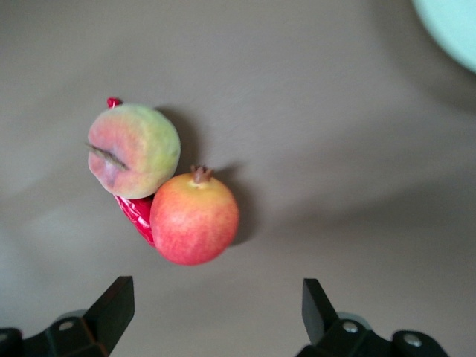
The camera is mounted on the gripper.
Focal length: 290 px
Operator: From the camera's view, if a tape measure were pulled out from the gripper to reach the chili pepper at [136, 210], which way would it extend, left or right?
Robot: Left
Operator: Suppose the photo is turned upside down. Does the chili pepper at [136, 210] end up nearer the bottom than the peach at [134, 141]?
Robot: No
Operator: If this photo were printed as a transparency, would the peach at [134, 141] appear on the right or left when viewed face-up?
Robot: Left
